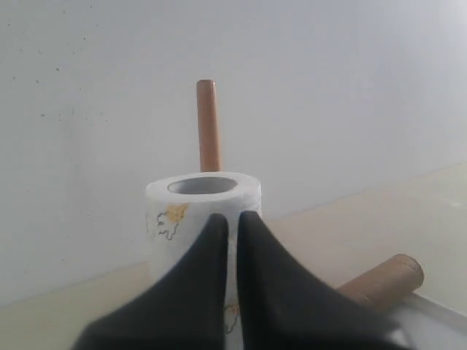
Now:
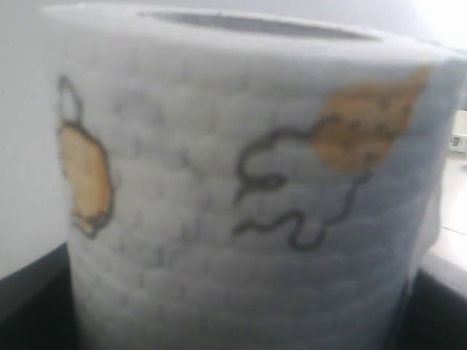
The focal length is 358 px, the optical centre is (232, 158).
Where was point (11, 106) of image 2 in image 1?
[100, 64]
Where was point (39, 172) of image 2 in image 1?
[115, 118]
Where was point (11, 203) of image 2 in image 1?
[94, 138]
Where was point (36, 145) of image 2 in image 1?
[115, 97]
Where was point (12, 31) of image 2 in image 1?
[105, 12]
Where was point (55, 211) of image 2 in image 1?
[125, 152]
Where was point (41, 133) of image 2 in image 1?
[119, 88]
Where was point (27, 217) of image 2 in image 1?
[104, 152]
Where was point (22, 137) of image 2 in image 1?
[106, 89]
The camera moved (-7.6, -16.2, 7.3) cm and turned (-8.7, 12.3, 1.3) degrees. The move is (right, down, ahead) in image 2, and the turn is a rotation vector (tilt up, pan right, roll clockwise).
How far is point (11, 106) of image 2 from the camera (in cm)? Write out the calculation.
In image 1: (100, 64)
Lens distortion: small
Without the rotation = (100, 64) rotated by (8.7, -12.3, -1.3) degrees = (-11, -8)
Disparity in y = -8 - 106 = -114 px
Pixels from centre = -8 - 158 = -166 px
Depth = (focal length * move down - pixels from centre * move ahead) / disparity = (358 * (-16.2) - (-166) * 7.3) / (-114) = (-5799.6 - (-1211.8)) / (-114) = -4587.8 / (-114) = 40.2 cm
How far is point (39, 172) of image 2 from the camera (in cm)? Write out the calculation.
In image 1: (115, 118)
Lens distortion: small
Without the rotation = (115, 118) rotated by (8.7, -12.3, -1.3) degrees = (15, 58)
Disparity in y = 58 - 172 = -114 px
Pixels from centre = 58 - 158 = -100 px
Depth = (focal length * move down - pixels from centre * move ahead) / disparity = (358 * (-16.2) - (-100) * 7.3) / (-114) = (-5799.6 - (-730)) / (-114) = -5069.6 / (-114) = 44.5 cm
